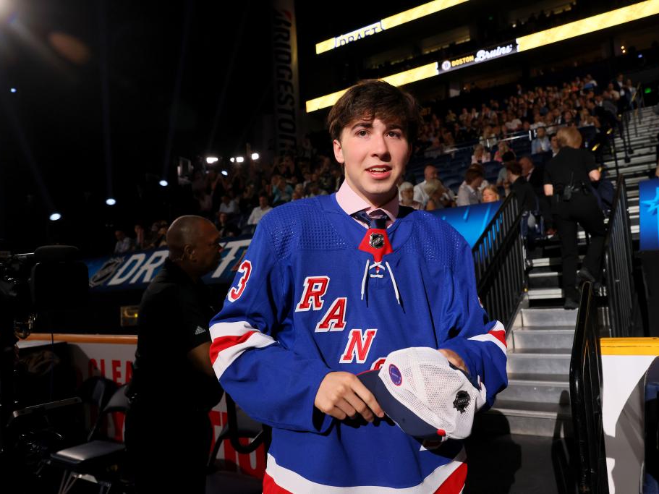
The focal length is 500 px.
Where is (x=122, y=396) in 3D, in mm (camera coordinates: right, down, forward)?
(-1522, 1103, 3691)

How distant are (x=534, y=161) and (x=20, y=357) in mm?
9574

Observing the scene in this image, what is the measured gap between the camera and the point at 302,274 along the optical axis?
1189 mm

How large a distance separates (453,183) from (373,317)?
1031 cm

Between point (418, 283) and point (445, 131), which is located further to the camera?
point (445, 131)

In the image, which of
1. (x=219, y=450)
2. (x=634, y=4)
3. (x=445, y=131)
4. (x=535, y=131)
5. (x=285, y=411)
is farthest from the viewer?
(x=634, y=4)

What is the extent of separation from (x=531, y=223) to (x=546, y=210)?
36cm

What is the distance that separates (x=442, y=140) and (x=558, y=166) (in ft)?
32.8

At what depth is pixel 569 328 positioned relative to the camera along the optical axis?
523cm

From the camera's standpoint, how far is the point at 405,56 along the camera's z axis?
2976cm

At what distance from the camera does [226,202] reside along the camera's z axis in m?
12.4

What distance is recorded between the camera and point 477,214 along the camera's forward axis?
6477 mm

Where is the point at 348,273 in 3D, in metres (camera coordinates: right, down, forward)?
(0.05, 0.06, 1.20)

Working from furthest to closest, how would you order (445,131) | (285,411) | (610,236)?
(445,131) > (610,236) > (285,411)

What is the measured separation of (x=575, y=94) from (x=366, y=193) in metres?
16.0

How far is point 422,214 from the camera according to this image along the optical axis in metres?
1.38

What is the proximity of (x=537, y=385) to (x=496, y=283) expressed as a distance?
1.17 metres

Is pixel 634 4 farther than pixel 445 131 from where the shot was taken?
Yes

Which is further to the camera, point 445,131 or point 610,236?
point 445,131

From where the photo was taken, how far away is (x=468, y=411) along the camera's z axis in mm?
981

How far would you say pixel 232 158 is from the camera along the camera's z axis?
21.6 metres

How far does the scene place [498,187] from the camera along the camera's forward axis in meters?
7.57

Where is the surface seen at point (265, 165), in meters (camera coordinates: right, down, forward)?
(-1.87, -2.36, 14.51)
